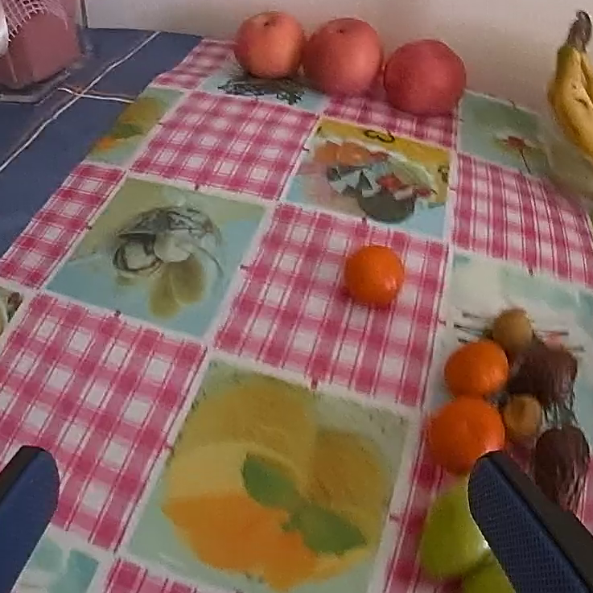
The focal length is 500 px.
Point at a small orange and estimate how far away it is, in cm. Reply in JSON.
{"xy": [373, 270], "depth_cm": 27.4}
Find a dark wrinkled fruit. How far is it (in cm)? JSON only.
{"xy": [562, 455], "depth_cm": 20.6}
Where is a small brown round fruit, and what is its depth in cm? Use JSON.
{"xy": [512, 328], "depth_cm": 26.1}
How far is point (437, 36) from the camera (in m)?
0.432
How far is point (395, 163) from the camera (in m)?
0.367
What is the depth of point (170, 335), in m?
0.280
